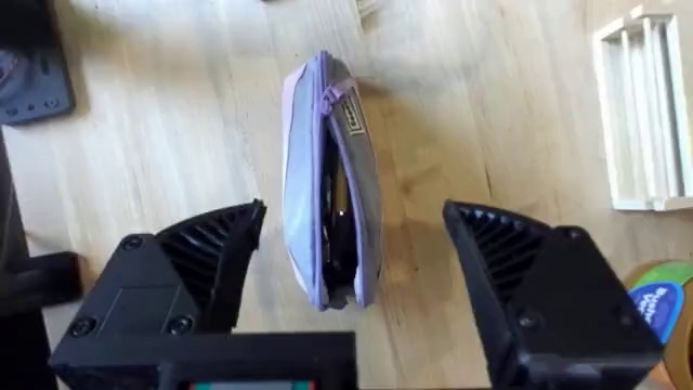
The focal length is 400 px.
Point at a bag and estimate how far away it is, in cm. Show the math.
Position in the image: (330, 184)
Edge pixels: (284, 180), (377, 180)
Apparent span = 377 - 284 = 93 px
Actual span ≈ 7.5 cm
Distance = focal length * actual span / apparent span = 400 * 7.5 / 93 = 32.3 cm
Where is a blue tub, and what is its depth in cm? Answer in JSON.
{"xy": [661, 304], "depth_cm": 34.4}
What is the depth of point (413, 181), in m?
0.400
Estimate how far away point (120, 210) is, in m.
0.383
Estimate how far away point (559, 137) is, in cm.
41.2
